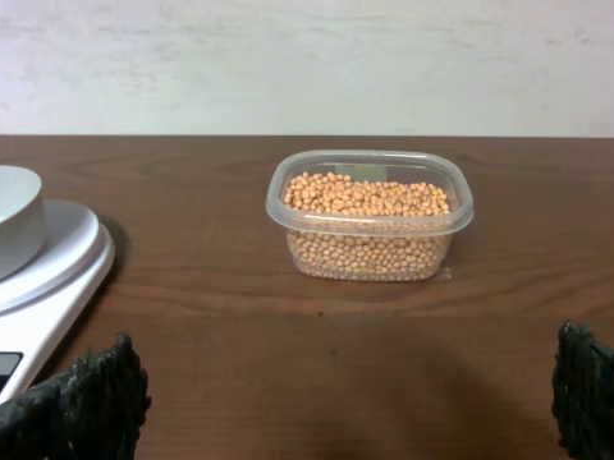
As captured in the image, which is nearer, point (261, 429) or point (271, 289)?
point (261, 429)

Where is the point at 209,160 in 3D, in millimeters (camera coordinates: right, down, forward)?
(-125, -90, 547)

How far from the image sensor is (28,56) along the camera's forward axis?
1.853 feet

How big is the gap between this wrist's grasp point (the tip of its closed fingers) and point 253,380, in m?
0.20

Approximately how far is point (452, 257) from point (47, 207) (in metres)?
0.36

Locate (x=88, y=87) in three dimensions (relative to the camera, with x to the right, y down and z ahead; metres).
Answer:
(-0.294, -0.194, 0.584)

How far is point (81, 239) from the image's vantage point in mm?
345

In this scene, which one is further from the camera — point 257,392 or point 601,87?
point 601,87

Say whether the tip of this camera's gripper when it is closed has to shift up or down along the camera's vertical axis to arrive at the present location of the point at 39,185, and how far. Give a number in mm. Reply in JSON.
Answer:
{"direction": "up", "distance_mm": 67}

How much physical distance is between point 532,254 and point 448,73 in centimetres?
29.5

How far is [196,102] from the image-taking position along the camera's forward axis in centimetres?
58.8

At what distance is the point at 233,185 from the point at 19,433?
43.3cm

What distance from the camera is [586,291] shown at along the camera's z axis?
325 millimetres

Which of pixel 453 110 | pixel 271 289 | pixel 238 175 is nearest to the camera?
pixel 271 289

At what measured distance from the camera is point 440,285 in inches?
13.36

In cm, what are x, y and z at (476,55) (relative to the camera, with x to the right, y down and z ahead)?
(22.5, -23.2, 53.0)

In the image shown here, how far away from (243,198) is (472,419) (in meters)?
0.32

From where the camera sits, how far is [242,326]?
312 mm

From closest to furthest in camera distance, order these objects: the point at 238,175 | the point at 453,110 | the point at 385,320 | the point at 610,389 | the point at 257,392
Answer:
the point at 610,389 < the point at 257,392 < the point at 385,320 < the point at 238,175 < the point at 453,110

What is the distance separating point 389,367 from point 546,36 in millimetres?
489

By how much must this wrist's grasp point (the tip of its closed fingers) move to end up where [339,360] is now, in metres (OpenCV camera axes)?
(0.015, 0.055, 0.188)

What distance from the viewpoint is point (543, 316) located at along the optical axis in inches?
12.05

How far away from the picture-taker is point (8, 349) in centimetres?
28.0

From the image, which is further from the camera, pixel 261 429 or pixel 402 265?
pixel 402 265

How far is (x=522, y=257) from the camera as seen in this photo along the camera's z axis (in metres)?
0.36

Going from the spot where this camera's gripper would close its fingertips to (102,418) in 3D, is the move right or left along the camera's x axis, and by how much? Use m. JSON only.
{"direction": "left", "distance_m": 0.048}

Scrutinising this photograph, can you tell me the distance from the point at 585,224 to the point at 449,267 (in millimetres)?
173
